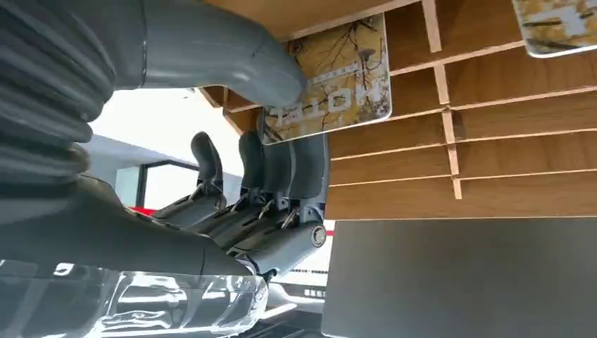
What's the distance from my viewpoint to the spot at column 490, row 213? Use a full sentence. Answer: The camera is separated from the spot at column 490, row 213 by 0.176 metres.
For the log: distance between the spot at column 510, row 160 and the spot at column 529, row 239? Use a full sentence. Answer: In the real scene, the spot at column 510, row 160 and the spot at column 529, row 239 are separated by 0.128 metres, point to point.
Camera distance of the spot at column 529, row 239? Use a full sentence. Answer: The camera sees the spot at column 529, row 239 at a depth of 0.240 metres.
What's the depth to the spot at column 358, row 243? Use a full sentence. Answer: Relative to the camera, the spot at column 358, row 243 sits at a depth of 0.296 metres.
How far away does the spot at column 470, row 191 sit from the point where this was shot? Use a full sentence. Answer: Seen from the camera, the spot at column 470, row 191 lies at a depth of 0.184 metres.
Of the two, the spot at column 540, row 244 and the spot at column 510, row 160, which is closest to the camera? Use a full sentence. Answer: Looking at the spot at column 540, row 244 and the spot at column 510, row 160, what sits nearer the lens is the spot at column 510, row 160.
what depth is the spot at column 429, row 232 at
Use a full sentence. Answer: The spot at column 429, row 232 lies at roughly 0.275 metres from the camera.
